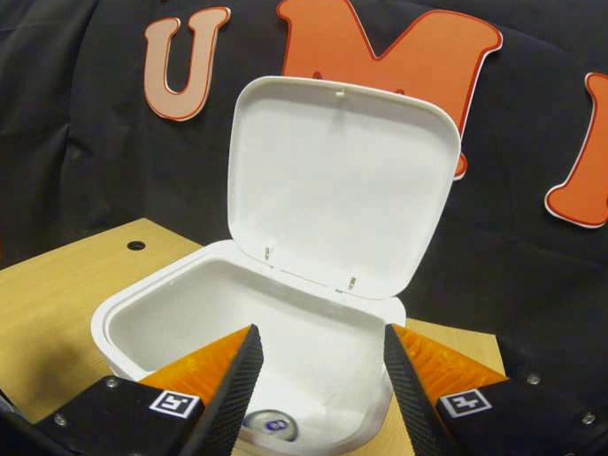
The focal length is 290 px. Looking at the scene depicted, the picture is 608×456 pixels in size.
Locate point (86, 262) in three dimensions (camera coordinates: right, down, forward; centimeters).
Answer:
(-54.2, 10.9, 54.6)

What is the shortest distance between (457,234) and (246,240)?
1.081 feet

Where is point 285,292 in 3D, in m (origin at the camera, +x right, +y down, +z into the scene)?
(-0.018, 0.071, 0.267)

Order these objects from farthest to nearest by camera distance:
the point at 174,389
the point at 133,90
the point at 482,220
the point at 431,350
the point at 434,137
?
the point at 133,90 → the point at 482,220 → the point at 434,137 → the point at 431,350 → the point at 174,389

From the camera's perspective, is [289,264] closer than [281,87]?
No

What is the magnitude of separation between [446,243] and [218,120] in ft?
1.587

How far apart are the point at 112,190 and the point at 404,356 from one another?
2.864 ft

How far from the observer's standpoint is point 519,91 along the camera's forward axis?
0.255m

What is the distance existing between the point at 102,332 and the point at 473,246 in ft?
1.637

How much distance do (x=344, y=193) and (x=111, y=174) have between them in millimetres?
760

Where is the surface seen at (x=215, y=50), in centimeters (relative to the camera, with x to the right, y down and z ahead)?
(-17.0, -36.3, 40.6)

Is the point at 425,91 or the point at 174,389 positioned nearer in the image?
the point at 174,389

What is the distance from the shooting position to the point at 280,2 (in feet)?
1.020

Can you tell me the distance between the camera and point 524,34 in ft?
0.660

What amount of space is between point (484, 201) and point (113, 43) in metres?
0.958

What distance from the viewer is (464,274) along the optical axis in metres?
0.447

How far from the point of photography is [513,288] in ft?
1.362

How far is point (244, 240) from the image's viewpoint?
0.294m

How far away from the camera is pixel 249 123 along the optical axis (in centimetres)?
23.4

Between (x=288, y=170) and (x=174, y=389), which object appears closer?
(x=174, y=389)

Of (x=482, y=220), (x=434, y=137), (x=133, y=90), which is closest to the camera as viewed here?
(x=434, y=137)

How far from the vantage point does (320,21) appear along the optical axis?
0.306m

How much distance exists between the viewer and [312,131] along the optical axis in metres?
0.212
